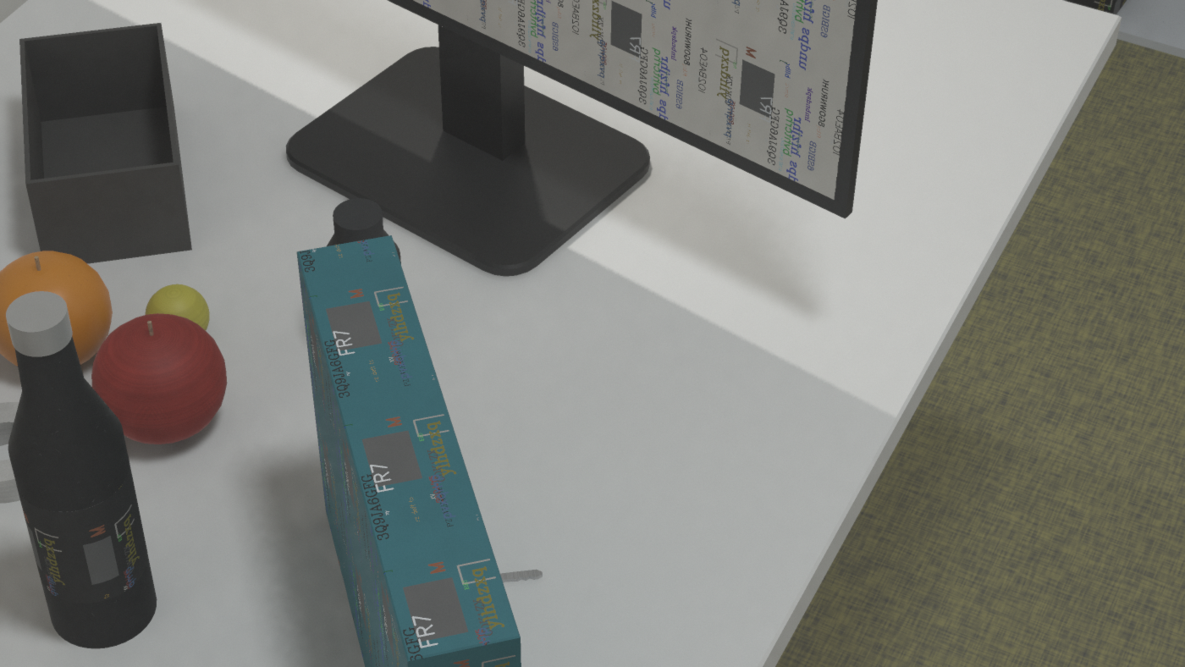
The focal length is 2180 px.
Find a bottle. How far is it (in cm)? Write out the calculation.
Pixel: (75, 486)
Endpoints: (15, 481), (128, 457)
Size in the image = sqrt((128 - 15)**2 + (481 - 457)**2) = 116 px
Physical size ~ 5.9 cm
Distance from the camera = focal length * physical size / size in the image = 2180 * 5.9 / 116 = 110.9 cm
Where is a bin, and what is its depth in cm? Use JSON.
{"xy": [98, 129], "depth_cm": 155.8}
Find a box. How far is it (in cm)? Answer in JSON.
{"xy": [396, 472], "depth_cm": 104.0}
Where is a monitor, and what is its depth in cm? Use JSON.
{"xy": [565, 164], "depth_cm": 152.3}
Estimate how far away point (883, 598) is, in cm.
230.8
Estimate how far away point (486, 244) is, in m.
1.461
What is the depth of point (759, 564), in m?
1.272
